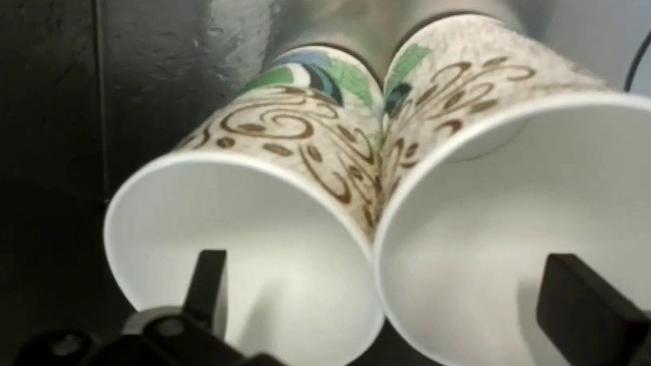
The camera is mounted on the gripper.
From the viewpoint of this photo, point [343, 72] is 22.8 centimetres away.
Point [566, 38] has a depth from the camera of 24.4 centimetres.
The z-distance from the camera to point [374, 188] is 18.3 centimetres.
Checking point [512, 301] against point [193, 12], the farther from the camera turns out to be point [193, 12].
The range from the camera to point [516, 133] is 24.8 centimetres.
In camera coordinates, point [137, 54] has a depth of 27.0 centimetres.
Point [566, 38] and point [343, 72] sit about 9.1 centimetres from each other.
